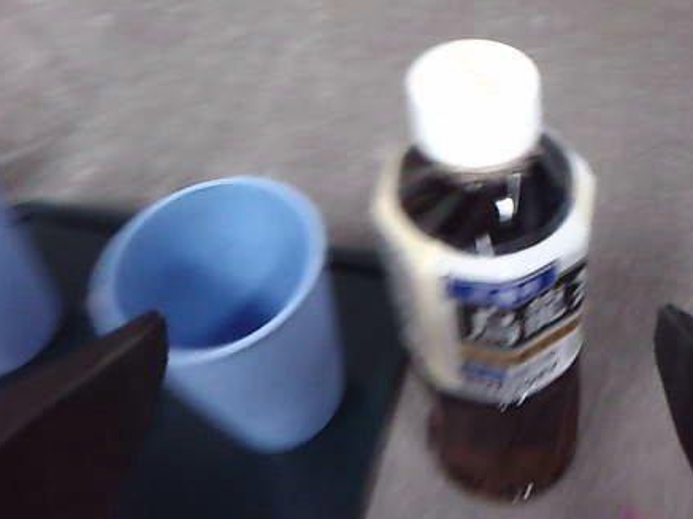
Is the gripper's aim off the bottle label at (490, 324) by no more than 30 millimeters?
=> no
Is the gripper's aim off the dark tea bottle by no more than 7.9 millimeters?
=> no
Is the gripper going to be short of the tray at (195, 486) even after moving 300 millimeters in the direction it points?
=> no
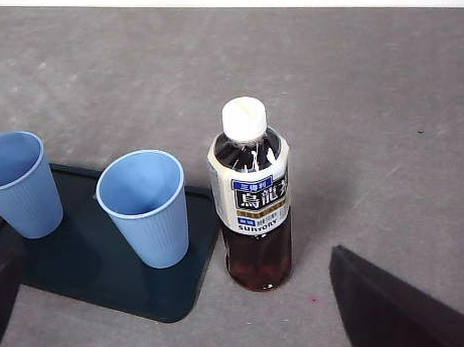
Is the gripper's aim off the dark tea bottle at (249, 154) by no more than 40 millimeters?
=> no
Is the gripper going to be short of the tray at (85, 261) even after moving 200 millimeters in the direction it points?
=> yes
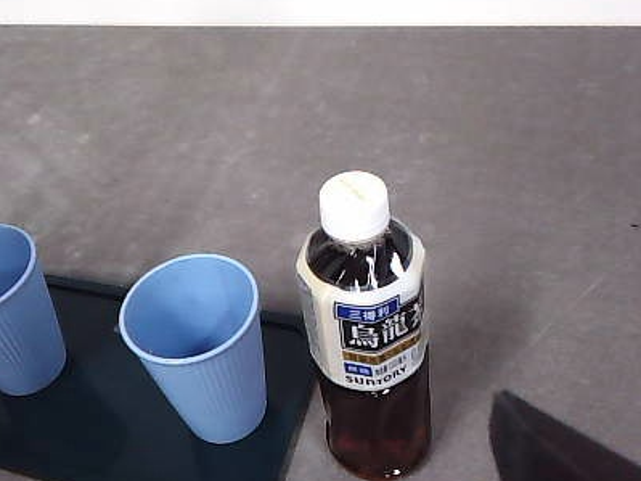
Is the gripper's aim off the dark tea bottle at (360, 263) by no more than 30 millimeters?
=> no
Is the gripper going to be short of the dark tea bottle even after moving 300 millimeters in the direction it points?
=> no
